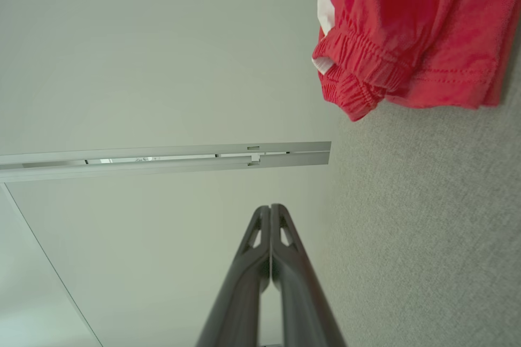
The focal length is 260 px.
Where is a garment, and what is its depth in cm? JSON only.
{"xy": [412, 52], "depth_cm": 13.5}
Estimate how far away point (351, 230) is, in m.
0.324
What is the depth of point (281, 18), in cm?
60.9
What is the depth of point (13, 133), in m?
0.708
